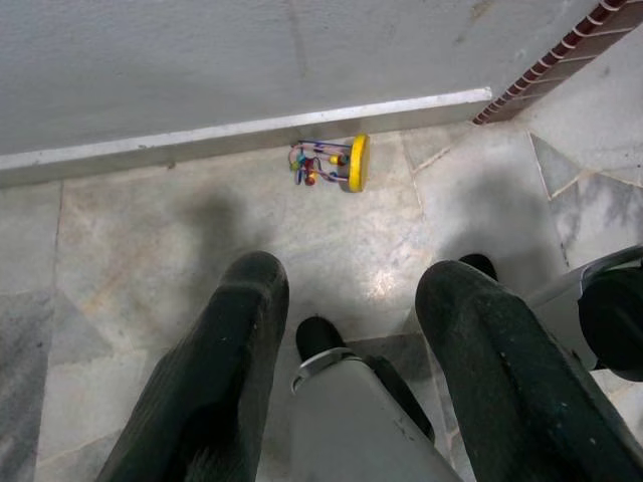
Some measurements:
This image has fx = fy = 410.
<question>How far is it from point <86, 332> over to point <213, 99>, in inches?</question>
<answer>16.9 inches.</answer>
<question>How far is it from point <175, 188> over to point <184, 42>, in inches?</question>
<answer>12.7 inches.</answer>
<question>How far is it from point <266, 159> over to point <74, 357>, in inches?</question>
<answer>17.3 inches.</answer>
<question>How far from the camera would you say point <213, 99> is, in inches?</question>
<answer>18.7 inches.</answer>
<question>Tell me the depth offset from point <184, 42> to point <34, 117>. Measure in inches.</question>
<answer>3.6 inches.</answer>
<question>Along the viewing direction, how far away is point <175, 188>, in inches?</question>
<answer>25.5 inches.</answer>
